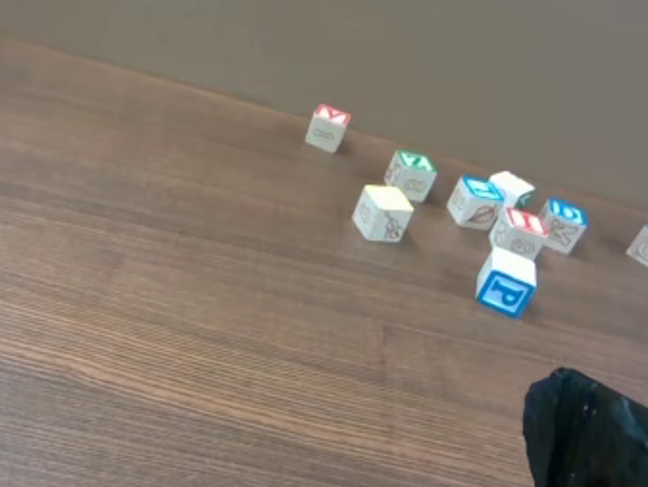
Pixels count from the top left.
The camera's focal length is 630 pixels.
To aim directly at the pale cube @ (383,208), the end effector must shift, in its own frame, down.
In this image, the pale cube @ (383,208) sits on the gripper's right.
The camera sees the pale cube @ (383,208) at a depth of 17.9 inches.
